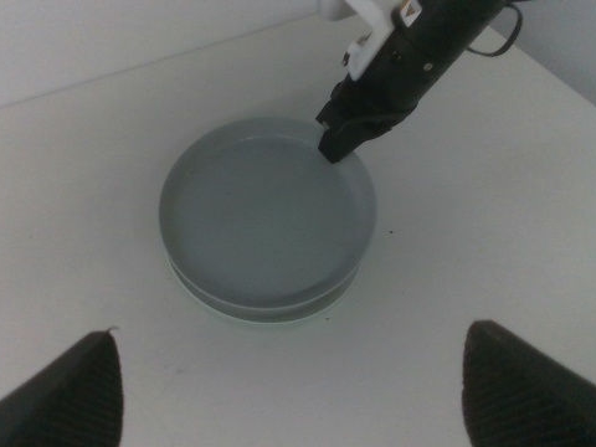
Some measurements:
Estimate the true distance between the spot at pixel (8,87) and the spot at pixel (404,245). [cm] 45 centimetres
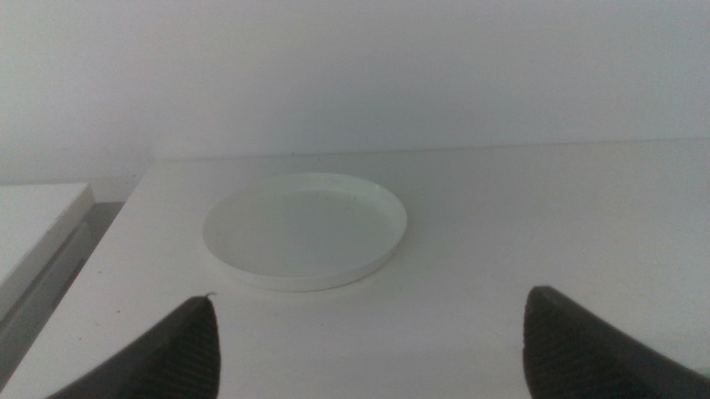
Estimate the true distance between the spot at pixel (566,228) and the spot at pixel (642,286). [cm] 9 centimetres
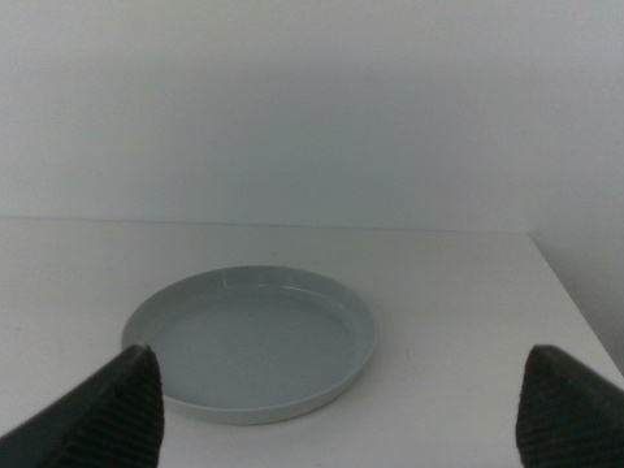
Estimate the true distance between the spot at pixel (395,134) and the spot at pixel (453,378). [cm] 28 centimetres
